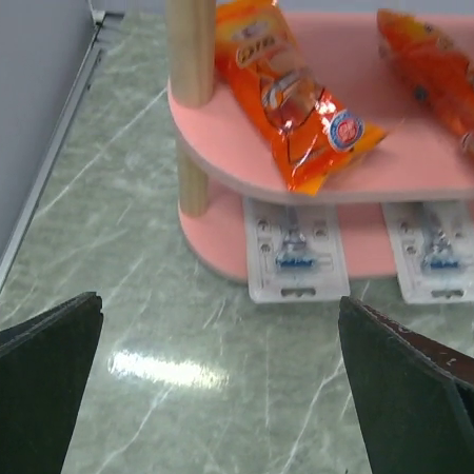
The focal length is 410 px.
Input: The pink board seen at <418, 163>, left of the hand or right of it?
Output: right
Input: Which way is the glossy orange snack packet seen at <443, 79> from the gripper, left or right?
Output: right
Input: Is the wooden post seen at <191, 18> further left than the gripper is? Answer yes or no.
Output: yes
